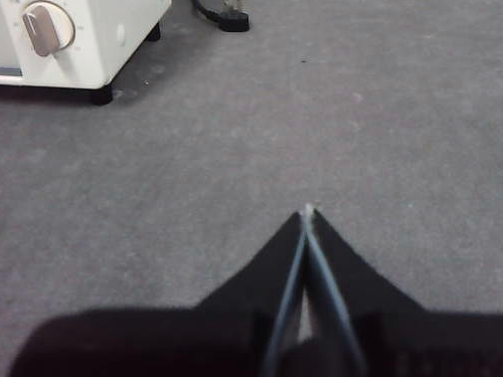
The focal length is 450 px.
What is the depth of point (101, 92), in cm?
38.0
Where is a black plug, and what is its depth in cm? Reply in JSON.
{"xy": [233, 19], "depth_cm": 54.2}
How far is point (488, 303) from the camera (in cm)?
25.0
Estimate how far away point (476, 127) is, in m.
0.399
